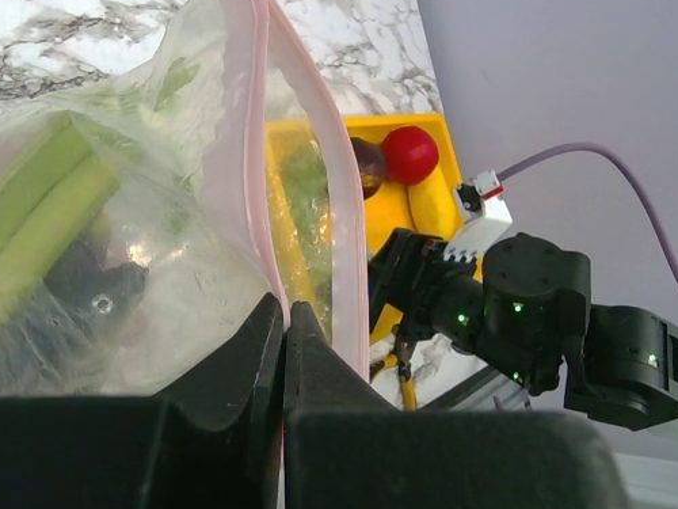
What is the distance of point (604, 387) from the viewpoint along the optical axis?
1.265 feet

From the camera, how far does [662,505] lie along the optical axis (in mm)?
511

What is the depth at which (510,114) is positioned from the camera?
2.876 feet

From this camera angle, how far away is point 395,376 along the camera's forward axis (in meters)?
0.68

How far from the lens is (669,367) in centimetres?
38.4

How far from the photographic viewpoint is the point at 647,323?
1.307 ft

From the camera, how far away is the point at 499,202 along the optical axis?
0.48 metres

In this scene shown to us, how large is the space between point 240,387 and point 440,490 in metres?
0.06

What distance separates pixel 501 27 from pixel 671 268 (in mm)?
448

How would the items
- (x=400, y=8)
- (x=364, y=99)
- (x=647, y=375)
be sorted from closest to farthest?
(x=647, y=375) → (x=364, y=99) → (x=400, y=8)

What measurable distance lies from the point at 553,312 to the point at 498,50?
25.04 inches

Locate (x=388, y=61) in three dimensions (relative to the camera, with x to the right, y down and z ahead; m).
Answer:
(0.075, -0.295, 0.813)

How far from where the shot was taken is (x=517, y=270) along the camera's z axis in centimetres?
37.7

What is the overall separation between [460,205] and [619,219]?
444 millimetres

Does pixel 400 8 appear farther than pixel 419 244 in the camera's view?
Yes

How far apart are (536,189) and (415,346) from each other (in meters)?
0.35

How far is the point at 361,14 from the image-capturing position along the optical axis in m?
0.78

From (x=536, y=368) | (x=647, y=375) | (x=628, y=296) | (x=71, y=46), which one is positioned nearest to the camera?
(x=647, y=375)

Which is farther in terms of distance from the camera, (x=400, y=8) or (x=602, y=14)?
(x=400, y=8)

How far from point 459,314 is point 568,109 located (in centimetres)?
52.6

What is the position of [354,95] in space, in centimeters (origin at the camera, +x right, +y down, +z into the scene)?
(2.1, -21.8, 72.9)

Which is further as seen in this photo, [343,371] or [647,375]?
[647,375]

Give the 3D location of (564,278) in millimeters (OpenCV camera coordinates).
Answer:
(151, 16, 363)
